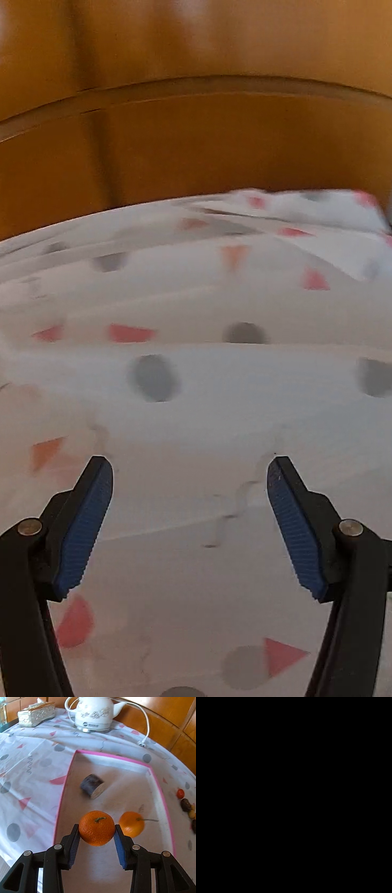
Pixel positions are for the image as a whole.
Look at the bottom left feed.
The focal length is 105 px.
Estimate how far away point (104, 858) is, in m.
0.135
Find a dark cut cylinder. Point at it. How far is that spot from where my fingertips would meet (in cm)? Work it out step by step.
Where the fingertips would meet: at (96, 826), depth ≈ 13.1 cm
Dark cut cylinder: at (92, 786), depth ≈ 15.9 cm
Forward = object depth - fingertip depth = 15.9 - 13.1 = 2.8 cm
Right of the fingertips ≈ -0.5 cm
Down from the fingertips ≈ -5.4 cm
Distance = √(forward² + right² + down²) = √(2.8² + (-0.5)² + (-5.4)²) = 6.1 cm
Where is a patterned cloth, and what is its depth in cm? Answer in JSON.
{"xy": [12, 762], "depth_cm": 19.7}
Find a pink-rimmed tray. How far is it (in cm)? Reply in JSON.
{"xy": [160, 794], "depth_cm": 19.1}
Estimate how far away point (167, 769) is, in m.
0.298
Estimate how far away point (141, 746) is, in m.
0.286
